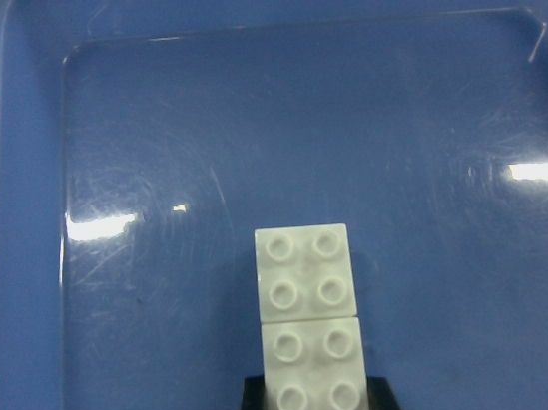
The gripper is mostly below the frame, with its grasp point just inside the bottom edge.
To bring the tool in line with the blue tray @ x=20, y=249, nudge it left.
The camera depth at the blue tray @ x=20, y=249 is one hundred fifty-nine millimetres.
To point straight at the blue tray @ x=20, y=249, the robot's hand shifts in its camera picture up.
